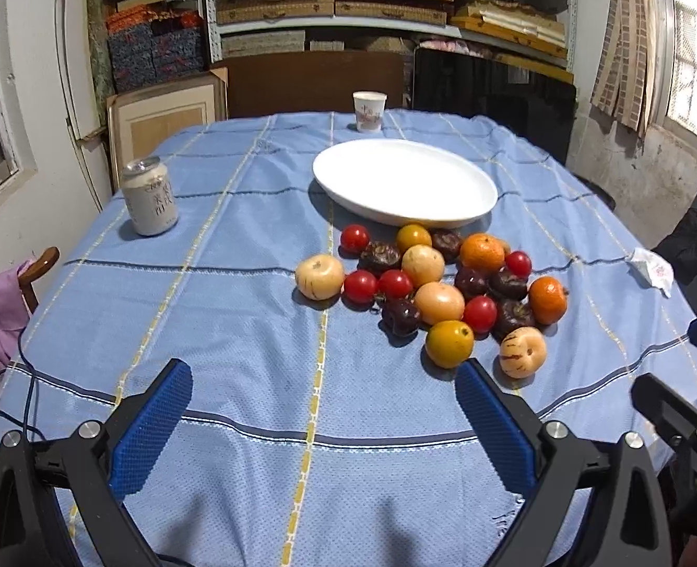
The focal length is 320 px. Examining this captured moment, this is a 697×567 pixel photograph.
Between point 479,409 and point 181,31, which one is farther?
point 181,31

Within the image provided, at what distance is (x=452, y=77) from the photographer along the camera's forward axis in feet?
3.952

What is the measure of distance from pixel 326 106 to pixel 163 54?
0.897 metres

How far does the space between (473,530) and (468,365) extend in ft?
0.434

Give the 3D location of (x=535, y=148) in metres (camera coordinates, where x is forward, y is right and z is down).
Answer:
(0.628, 0.457, -0.315)

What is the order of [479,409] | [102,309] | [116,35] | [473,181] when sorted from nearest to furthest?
[479,409]
[102,309]
[473,181]
[116,35]

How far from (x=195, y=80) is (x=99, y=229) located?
3.955ft

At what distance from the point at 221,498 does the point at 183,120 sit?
152.5cm

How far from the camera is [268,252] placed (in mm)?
334

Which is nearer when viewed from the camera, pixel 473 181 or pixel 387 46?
pixel 473 181

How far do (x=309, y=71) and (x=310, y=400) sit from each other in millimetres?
1456

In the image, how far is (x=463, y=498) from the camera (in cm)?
16.0

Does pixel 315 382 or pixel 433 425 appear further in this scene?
pixel 315 382

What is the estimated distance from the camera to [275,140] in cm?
60.1

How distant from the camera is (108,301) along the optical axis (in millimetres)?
265

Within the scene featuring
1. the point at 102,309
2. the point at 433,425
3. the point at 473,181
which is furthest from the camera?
the point at 473,181

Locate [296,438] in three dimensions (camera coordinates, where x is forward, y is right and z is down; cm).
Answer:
(19.0, -3.2, 10.1)

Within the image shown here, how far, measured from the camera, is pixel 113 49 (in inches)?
38.46

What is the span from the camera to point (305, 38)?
1.174 meters

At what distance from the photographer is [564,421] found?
18.6 centimetres

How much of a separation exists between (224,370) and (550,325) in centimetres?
29.8

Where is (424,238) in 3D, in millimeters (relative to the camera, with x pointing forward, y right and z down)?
(315, 77, -45)

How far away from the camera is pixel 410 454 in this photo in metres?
0.185
